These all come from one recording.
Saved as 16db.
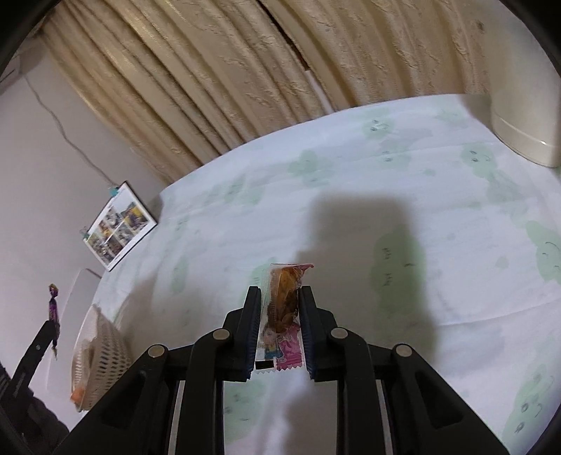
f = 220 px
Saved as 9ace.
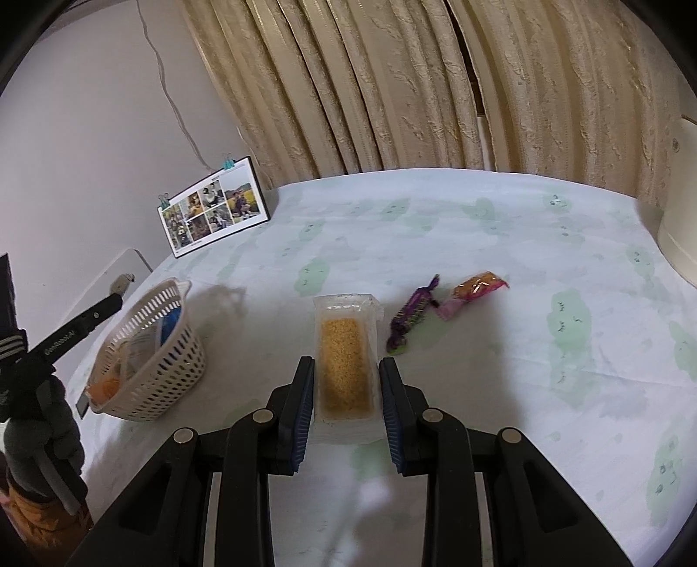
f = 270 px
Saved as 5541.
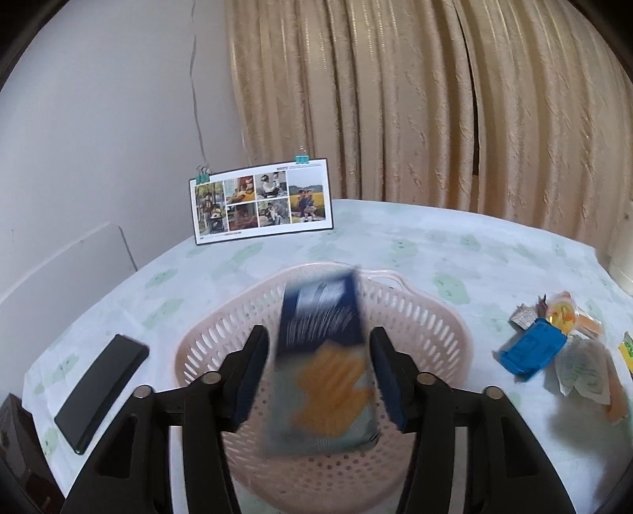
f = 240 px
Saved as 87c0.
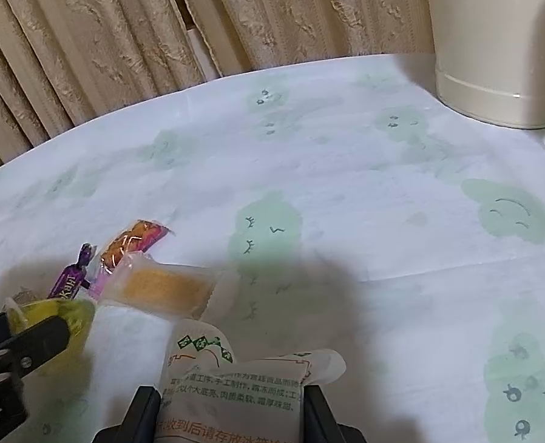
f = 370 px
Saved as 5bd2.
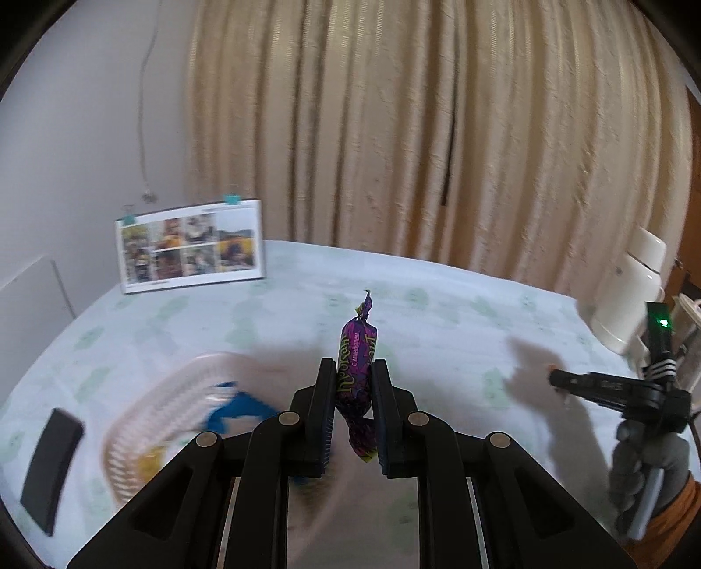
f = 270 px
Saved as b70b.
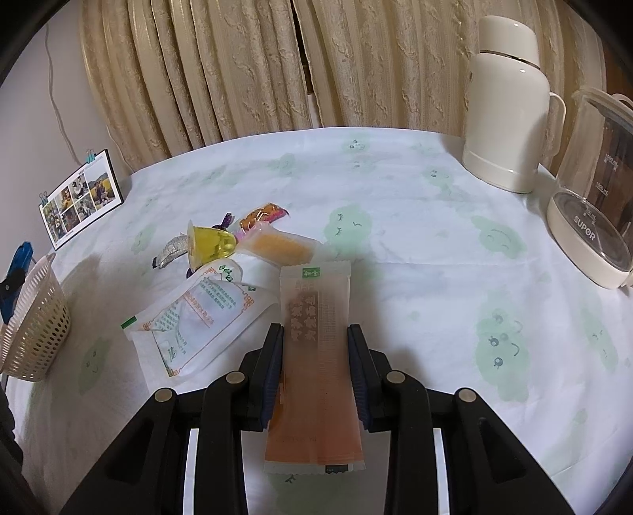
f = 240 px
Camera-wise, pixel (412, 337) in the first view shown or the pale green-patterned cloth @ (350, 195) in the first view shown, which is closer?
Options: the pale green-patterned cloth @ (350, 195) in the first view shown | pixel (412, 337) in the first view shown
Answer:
pixel (412, 337) in the first view shown
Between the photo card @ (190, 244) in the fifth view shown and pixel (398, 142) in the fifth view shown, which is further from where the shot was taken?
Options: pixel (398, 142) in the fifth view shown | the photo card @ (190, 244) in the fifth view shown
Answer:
pixel (398, 142) in the fifth view shown
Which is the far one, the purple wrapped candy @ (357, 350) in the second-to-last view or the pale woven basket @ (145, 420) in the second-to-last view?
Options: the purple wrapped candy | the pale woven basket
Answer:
the pale woven basket
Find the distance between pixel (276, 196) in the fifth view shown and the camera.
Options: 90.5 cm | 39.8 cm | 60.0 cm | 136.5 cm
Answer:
90.5 cm
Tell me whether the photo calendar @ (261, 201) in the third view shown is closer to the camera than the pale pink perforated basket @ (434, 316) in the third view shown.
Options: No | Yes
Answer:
No
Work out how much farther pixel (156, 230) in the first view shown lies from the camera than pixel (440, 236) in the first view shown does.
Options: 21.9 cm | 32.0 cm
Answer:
32.0 cm
